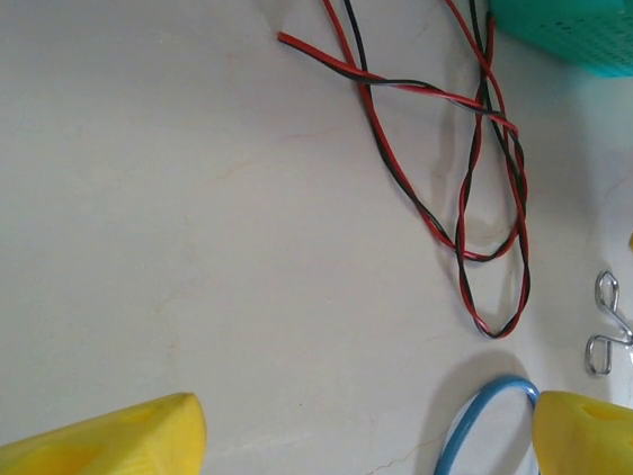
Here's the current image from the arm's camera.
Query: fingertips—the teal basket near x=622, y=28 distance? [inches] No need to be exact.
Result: 12 inches
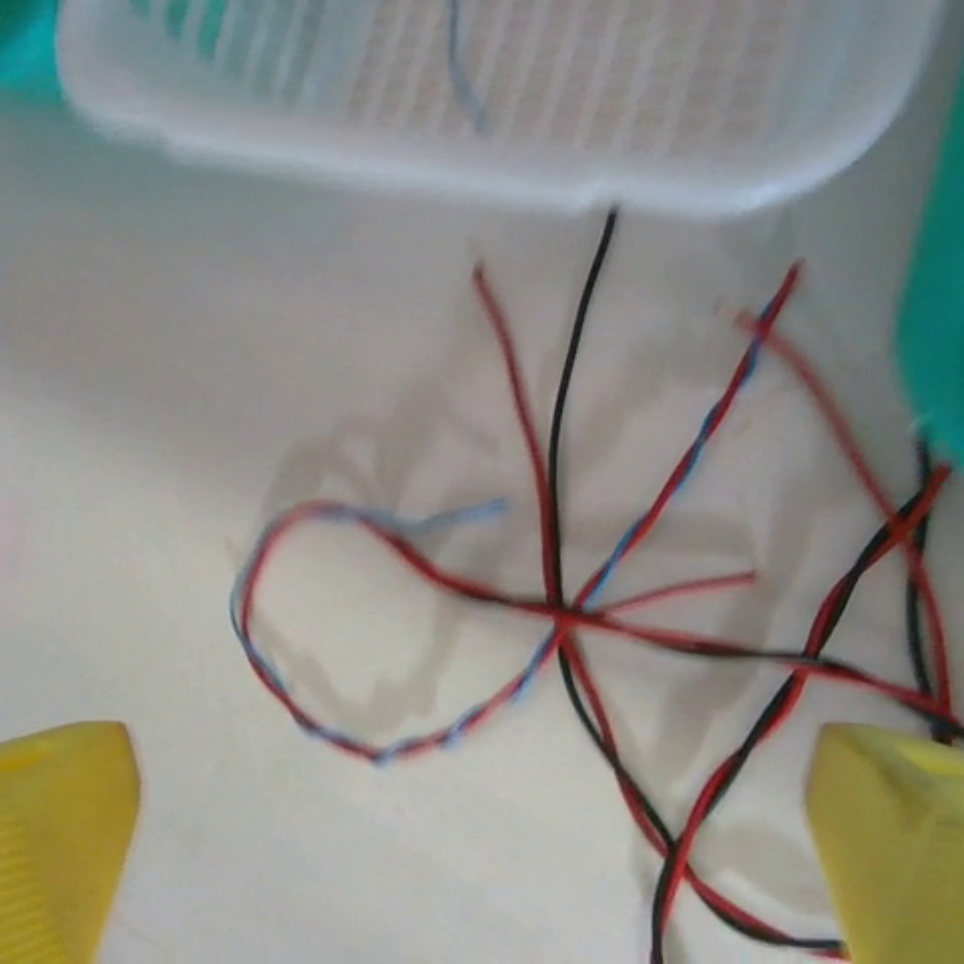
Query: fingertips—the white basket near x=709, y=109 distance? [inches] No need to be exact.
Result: 10 inches
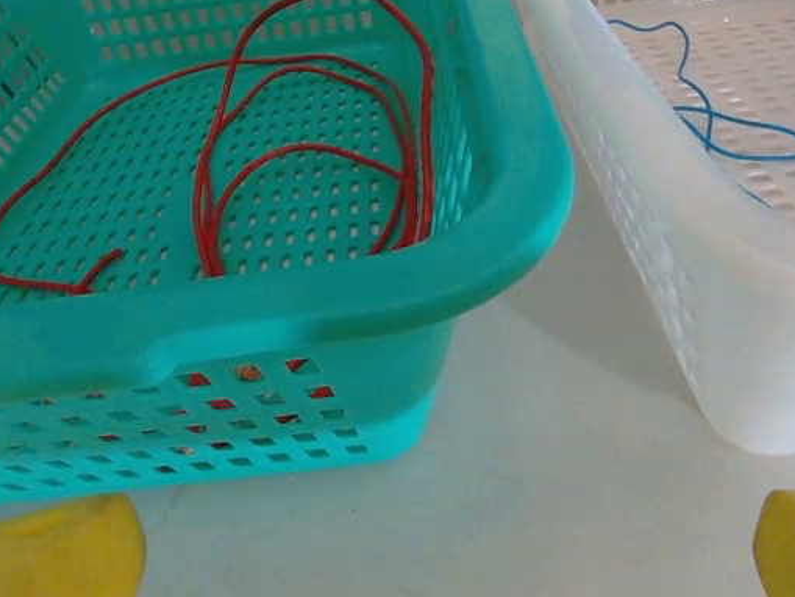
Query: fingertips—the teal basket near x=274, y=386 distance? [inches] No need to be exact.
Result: 2 inches
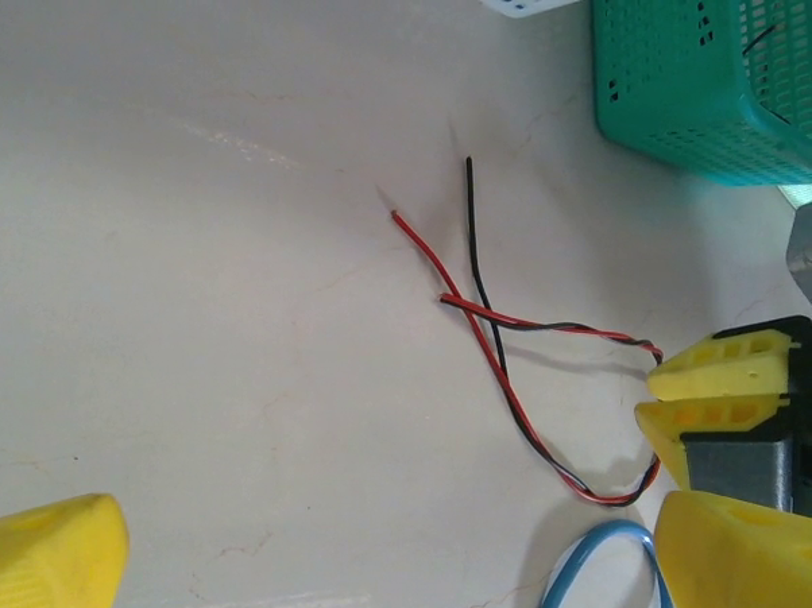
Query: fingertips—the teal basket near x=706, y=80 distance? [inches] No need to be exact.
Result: 12 inches
